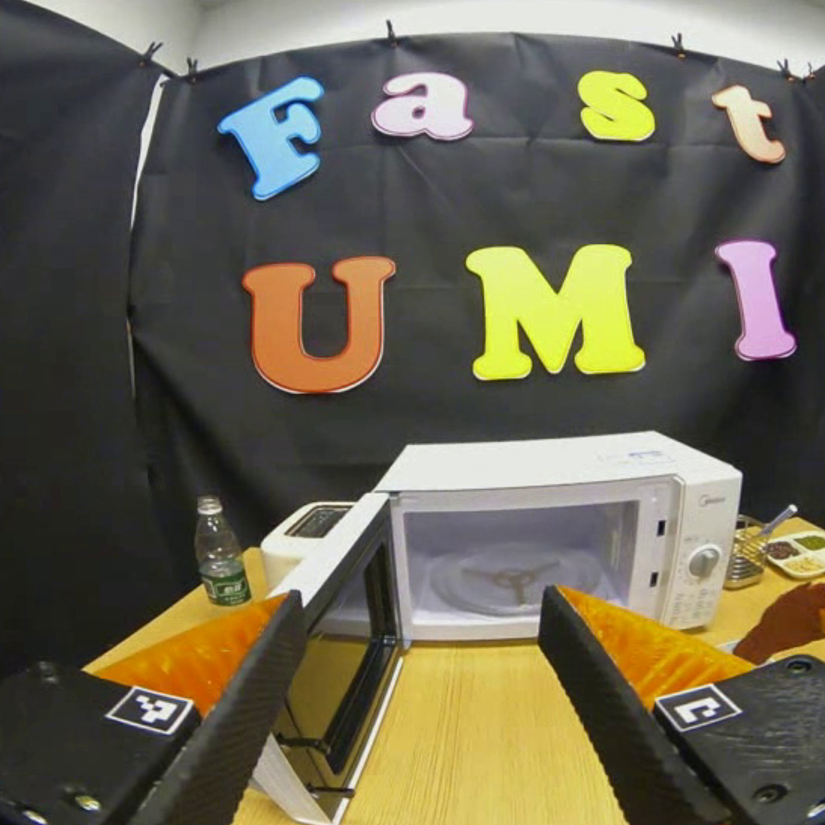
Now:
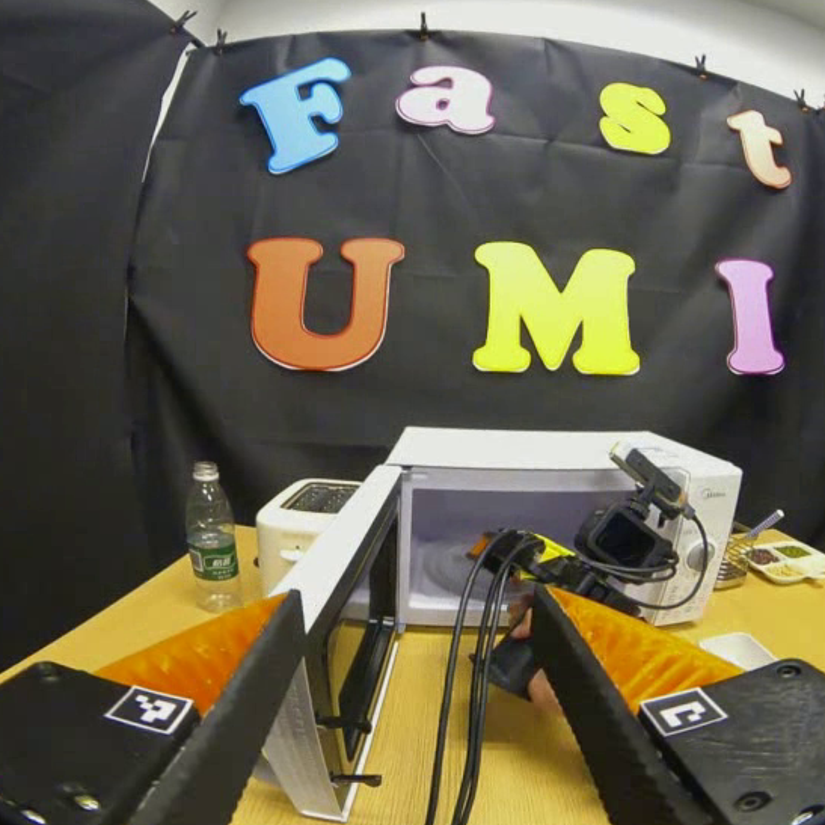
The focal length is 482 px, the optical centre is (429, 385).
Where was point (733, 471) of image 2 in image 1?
[732, 474]
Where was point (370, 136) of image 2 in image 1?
[350, 152]
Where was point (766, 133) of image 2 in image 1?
[754, 107]
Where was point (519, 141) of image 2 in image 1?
[500, 141]
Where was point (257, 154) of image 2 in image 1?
[241, 182]
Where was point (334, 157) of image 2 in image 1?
[316, 177]
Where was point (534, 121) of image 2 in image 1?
[514, 119]
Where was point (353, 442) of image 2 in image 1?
[364, 461]
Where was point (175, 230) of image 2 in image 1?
[169, 264]
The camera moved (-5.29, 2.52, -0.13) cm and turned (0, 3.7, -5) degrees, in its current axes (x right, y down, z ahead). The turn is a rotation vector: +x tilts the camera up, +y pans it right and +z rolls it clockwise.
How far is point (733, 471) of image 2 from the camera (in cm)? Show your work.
Same point in image 1: (732, 474)
Lens distortion: too large to triangulate
Estimated depth ~ 44.6 cm
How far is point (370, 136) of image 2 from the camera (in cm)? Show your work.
Same point in image 1: (350, 152)
Lens distortion: too large to triangulate
Estimated depth ~ 91.9 cm
